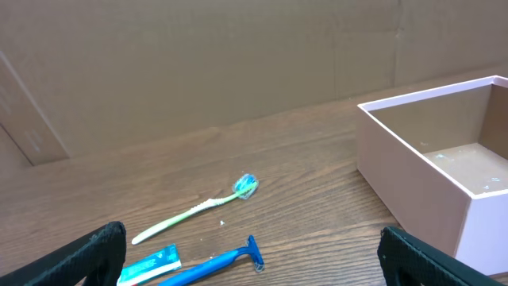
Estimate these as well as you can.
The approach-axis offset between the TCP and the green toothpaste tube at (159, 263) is 13.4 cm.
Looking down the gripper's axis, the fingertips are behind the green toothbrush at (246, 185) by 24.8 cm.
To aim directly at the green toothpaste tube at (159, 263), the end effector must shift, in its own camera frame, down.
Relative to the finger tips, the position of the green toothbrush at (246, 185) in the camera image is higher.
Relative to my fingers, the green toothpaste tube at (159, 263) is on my left.
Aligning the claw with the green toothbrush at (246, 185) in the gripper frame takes 1.3 cm left and 15.4 cm down.
